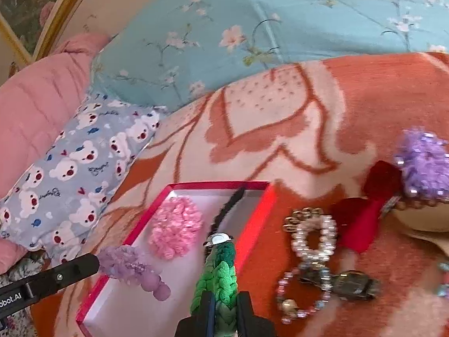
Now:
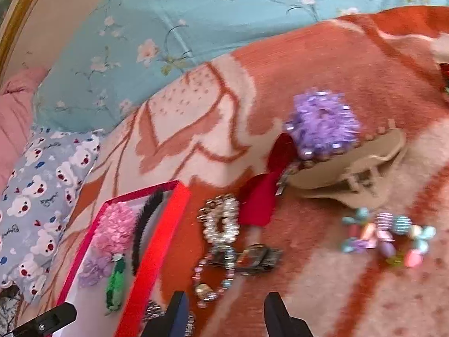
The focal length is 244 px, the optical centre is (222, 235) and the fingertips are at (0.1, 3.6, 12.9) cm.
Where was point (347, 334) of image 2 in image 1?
out of view
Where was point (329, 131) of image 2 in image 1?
[434, 176]
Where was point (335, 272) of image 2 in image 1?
[429, 313]
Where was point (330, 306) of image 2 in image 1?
out of view
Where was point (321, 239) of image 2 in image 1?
[418, 278]
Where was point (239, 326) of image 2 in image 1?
out of view
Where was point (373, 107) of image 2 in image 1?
out of view
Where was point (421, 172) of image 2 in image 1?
out of view
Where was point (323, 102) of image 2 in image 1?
[430, 145]
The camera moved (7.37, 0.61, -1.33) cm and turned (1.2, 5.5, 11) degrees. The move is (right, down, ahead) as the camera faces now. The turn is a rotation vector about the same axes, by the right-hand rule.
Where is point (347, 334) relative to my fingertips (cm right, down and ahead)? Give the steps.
Match in image 1: out of view, so can't triangulate
Depth ≈ 11.8 cm
Right of the camera ≈ 7.2 cm
Down from the camera ≈ 5.7 cm
From the fingertips = (right, down, depth) - fingertips = (7.2, 5.7, 11.8) - (0.1, 3.6, 12.9) = (7.1, 2.1, -1.1) cm
Would closing now pinch that exact spot? no
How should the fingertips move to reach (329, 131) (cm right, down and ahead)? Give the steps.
Match in image 1: (434, 176)
Lens distortion: too large to triangulate
Depth ≈ 18.8 cm
Right of the camera ≈ 9.5 cm
Down from the camera ≈ -9.2 cm
From the fingertips = (right, down, depth) - fingertips = (9.5, -9.2, 18.8) - (0.1, 3.6, 12.9) = (9.4, -12.8, 5.9) cm
Would closing now pinch that exact spot? no
